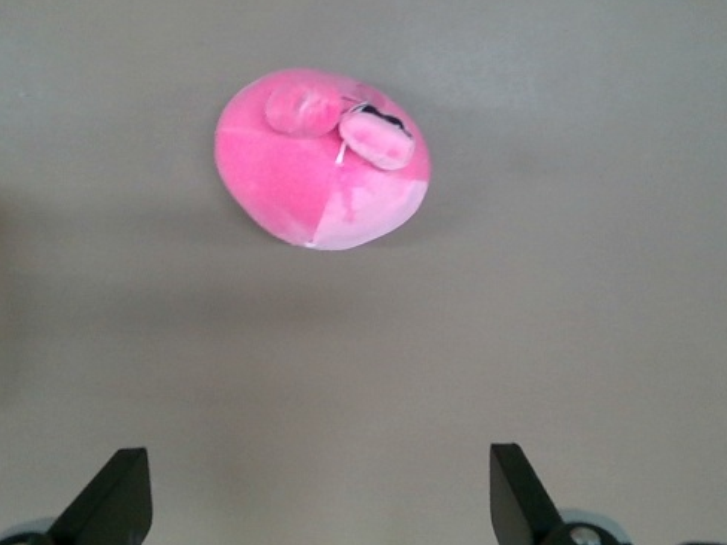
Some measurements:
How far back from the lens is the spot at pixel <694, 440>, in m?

0.640

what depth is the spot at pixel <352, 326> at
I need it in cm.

61.5

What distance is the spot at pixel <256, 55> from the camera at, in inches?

21.6

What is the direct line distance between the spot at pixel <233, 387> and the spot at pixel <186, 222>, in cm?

18.7

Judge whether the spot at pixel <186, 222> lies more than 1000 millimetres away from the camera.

Nope

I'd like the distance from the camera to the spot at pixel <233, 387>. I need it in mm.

634

